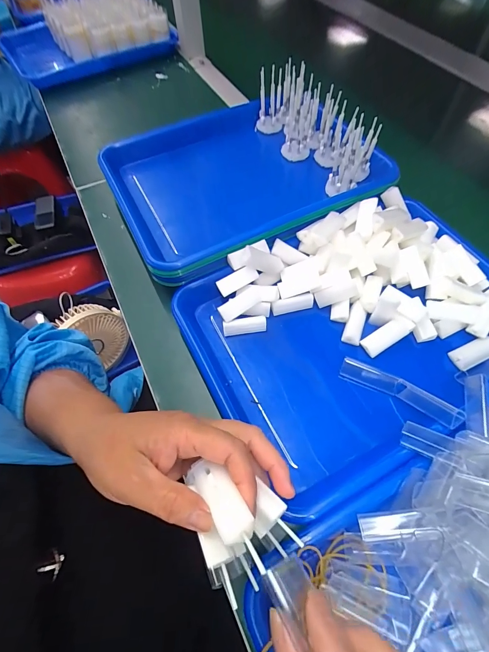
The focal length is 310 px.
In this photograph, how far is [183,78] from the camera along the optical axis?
1.983ft

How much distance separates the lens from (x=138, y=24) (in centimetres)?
58.2

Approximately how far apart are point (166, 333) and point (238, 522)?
2.313 feet

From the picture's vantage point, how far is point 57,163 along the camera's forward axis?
1006 mm

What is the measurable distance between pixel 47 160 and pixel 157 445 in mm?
1164

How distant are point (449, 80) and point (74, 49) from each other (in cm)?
121.7

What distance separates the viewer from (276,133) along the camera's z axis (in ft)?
1.547

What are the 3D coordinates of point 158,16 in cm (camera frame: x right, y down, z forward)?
(-16.3, -58.6, 59.4)

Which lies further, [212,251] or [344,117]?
[344,117]

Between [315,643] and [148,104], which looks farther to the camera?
[148,104]

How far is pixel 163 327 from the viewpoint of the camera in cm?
84.1

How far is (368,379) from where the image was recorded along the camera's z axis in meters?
0.311

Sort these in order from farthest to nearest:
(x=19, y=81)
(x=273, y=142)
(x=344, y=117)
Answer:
(x=19, y=81) > (x=273, y=142) > (x=344, y=117)

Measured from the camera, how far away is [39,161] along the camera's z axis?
100.7cm

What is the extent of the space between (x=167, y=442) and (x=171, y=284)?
0.638 feet

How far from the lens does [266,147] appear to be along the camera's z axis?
1.545 feet

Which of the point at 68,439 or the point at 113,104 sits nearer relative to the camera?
the point at 68,439

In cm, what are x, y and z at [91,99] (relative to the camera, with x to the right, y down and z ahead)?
(-29.3, -43.3, 60.1)

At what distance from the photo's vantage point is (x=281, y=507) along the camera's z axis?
0.194m

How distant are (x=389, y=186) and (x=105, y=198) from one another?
0.438m

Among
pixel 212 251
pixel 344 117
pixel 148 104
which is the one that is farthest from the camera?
pixel 148 104

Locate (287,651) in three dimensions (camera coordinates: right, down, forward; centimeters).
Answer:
(1.9, 14.4, 13.9)

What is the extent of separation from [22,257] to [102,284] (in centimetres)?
22.6
